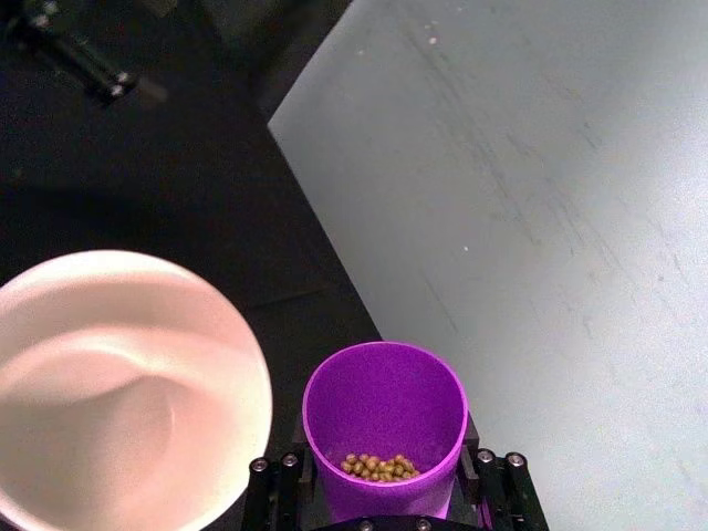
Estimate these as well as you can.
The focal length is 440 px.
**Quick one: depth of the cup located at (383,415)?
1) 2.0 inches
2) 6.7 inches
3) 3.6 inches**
2

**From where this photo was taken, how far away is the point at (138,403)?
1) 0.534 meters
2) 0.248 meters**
2

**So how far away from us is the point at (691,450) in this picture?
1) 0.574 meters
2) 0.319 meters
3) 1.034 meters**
1

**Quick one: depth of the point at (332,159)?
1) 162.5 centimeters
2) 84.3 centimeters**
2

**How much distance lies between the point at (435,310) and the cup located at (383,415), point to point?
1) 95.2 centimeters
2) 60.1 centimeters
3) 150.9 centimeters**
2

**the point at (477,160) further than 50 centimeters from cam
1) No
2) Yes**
2

